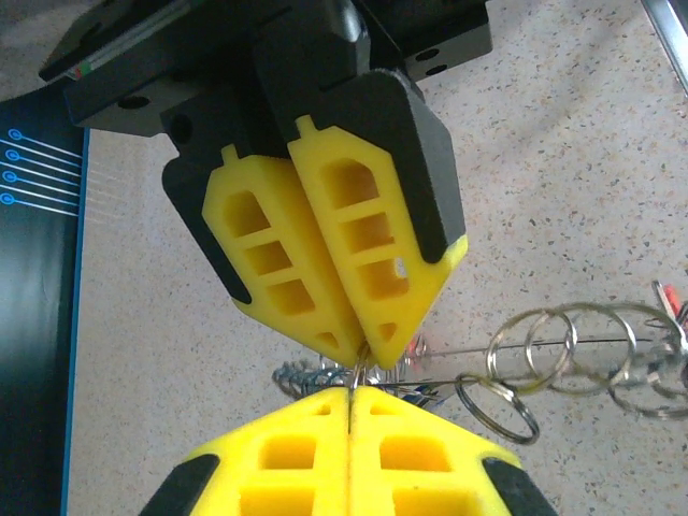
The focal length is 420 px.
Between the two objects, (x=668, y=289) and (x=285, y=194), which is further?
(x=668, y=289)

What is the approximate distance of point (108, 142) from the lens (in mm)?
644

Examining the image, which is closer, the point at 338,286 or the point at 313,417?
the point at 313,417

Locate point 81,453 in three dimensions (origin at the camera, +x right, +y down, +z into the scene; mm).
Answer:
(-333, 248, 524)

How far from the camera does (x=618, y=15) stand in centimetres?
26.5

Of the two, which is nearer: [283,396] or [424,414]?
[424,414]

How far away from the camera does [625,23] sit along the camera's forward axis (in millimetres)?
262

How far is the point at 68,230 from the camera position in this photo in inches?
25.95

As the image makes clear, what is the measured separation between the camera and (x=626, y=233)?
24.1cm

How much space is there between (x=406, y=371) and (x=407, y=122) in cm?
25.2

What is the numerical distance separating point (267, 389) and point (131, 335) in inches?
9.31

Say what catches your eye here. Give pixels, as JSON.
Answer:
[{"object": "keyring", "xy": [492, 362]}]

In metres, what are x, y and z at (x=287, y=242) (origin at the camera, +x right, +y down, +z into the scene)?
(-0.013, -0.003, 0.095)

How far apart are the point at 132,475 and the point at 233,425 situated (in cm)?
17.2

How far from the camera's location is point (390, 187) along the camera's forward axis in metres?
0.081

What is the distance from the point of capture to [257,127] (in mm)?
92

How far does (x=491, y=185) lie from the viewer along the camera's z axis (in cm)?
29.1

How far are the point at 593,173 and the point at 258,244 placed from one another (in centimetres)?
24.0
